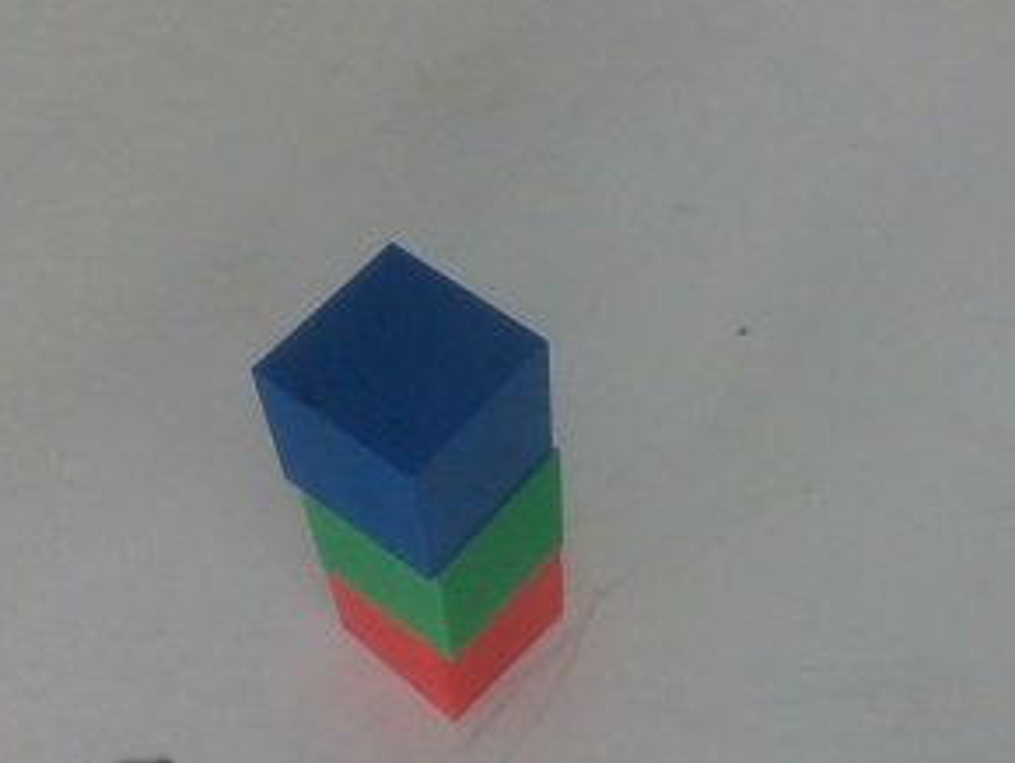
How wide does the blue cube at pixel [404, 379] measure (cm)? Best guess: 7 centimetres.
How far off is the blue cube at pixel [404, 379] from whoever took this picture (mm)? I'd estimate 385 millimetres.
